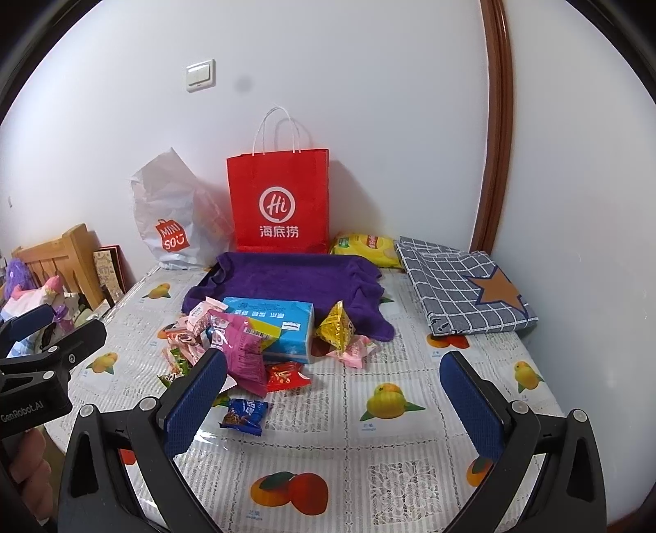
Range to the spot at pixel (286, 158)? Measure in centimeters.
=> about 48.1 centimeters
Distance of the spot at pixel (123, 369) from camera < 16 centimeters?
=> nope
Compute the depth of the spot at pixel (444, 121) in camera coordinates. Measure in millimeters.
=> about 521 millimeters
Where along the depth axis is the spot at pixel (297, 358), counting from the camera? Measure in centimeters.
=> about 34.9 centimeters
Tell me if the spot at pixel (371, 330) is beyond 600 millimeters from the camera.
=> nope
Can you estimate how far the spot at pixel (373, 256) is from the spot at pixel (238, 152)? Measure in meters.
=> about 0.441 meters
